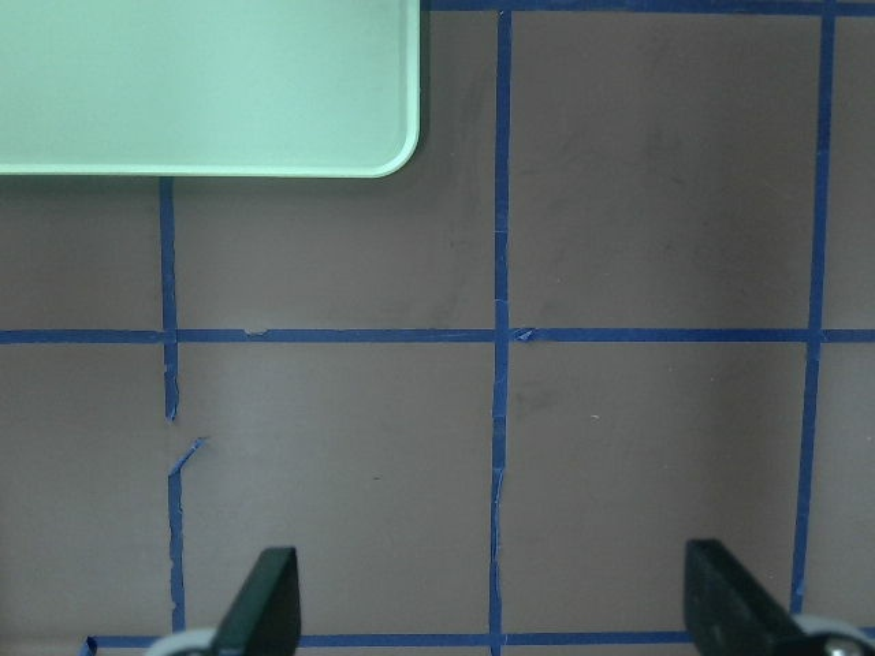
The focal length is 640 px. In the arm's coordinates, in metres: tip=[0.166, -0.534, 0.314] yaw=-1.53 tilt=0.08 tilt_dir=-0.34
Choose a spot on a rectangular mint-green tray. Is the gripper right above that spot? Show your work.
Rectangular mint-green tray: at (134, 88)
Spot straight below the gripper: (448, 397)
Gap right in the image ≈ -0.212 m
Gap up in the image ≈ 0.224 m
Image right, in the arm's axes = (cos(yaw), sin(yaw)) = (cos(-1.53), sin(-1.53)) = (0.041, -0.999)
Image up, in the arm's axes = (-sin(yaw), cos(yaw)) = (0.999, 0.041)
Move = gap right × image right + gap up × image up = -0.212 × (0.041, -0.999) + 0.224 × (0.999, 0.041) = (0.215, 0.221) m
Target = tip + move = (0.166, -0.534) + (0.215, 0.221) = (0.381, -0.313) m
Length of the move = √(0.215² + 0.221²) = 0.308 m
Lined up (within 0.02 m)? 0.308 ≥ 0.02, so no
